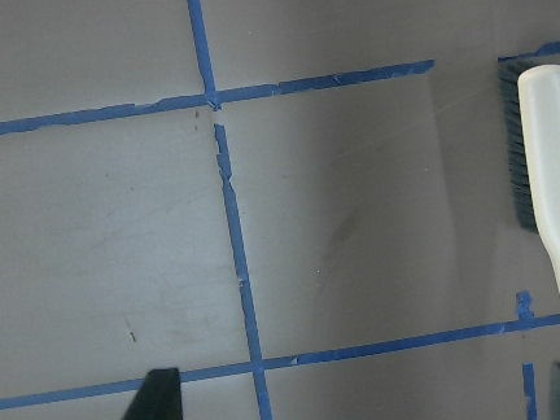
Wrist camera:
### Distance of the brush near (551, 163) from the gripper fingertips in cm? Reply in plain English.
The distance from the fingertips to the brush near (551, 163) is 34.3 centimetres.

